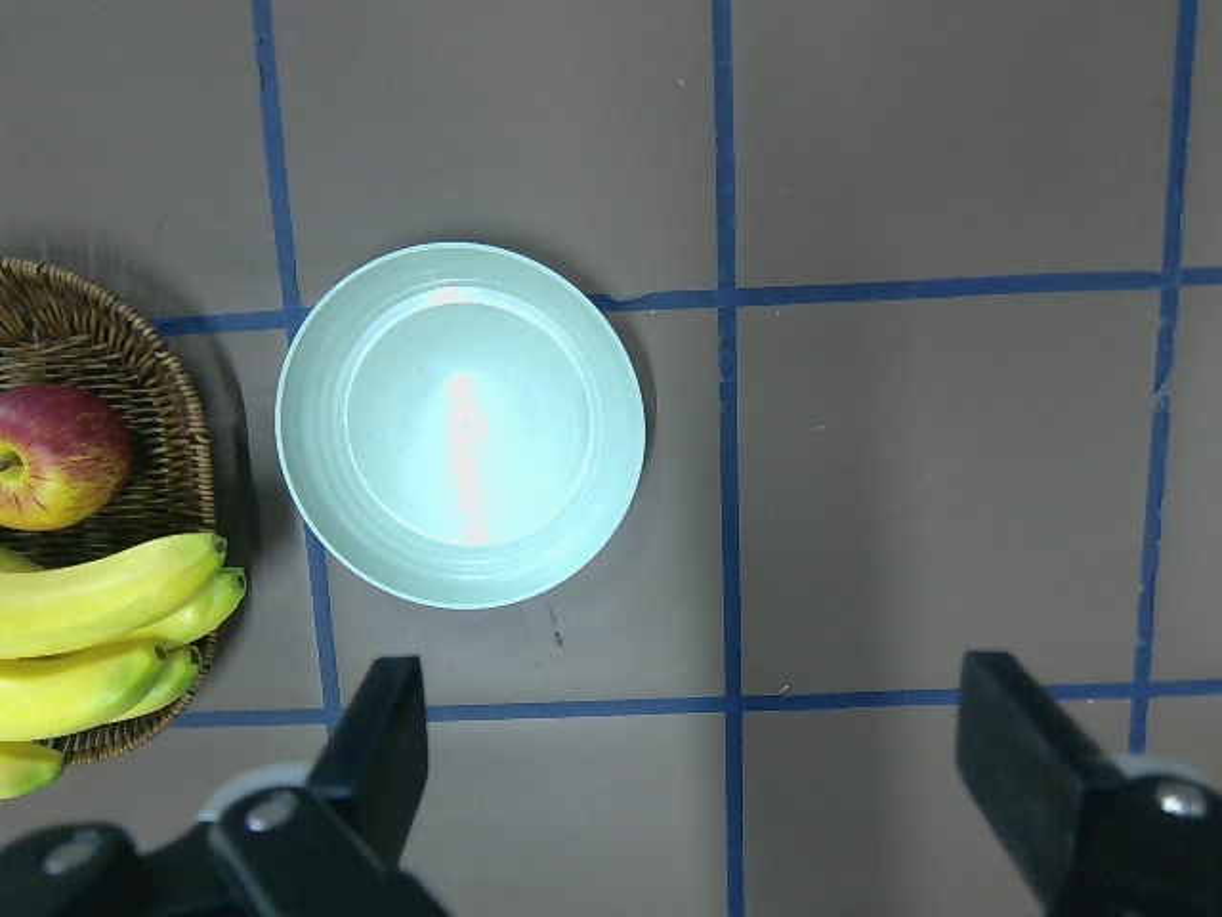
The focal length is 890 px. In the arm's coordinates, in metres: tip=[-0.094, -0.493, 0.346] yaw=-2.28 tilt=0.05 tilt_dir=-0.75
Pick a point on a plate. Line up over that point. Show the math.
Plate: pixel (461, 415)
Spot straight below the gripper: (660, 429)
Gap right in the picture ≈ -0.110 m
Gap up in the picture ≈ 0.011 m
Picture right, in the arm's axes = (cos(yaw), sin(yaw)) = (cos(-2.28), sin(-2.28)) = (-0.651, -0.759)
Picture up, in the arm's axes = (-sin(yaw), cos(yaw)) = (0.759, -0.651)
Move = gap right × picture right + gap up × picture up = -0.110 × (-0.651, -0.759) + 0.011 × (0.759, -0.651) = (0.080, 0.076) m
Goal = tip + move = (-0.094, -0.493) + (0.080, 0.076) = (-0.014, -0.417) m
Distance to move = √(0.080² + 0.076²) = 0.110 m
Already lined up (within 0.02 m)? 0.110 ≥ 0.02, so no
